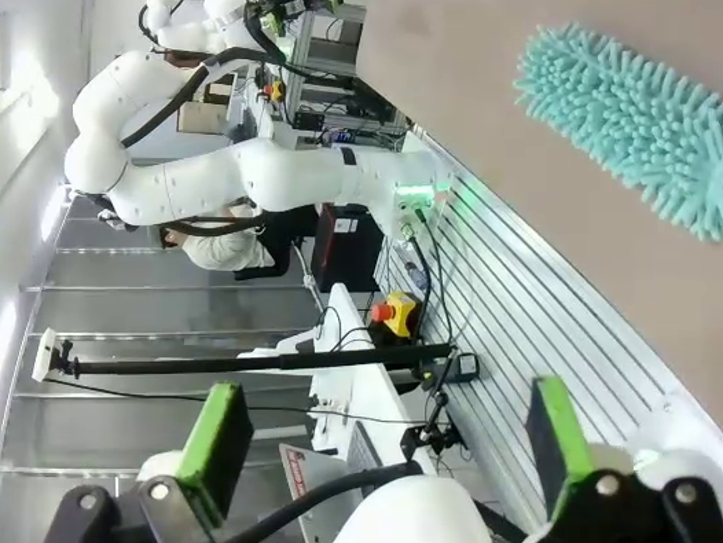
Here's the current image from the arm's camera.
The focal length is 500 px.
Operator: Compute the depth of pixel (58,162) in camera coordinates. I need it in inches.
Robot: 179.0 in
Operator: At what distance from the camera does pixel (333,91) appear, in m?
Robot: 2.617 m
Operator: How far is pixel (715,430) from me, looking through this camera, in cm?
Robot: 43.0 cm
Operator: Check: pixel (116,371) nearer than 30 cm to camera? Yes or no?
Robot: No
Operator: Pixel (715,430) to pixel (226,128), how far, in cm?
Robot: 334.6 cm
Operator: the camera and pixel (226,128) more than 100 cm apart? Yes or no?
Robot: Yes
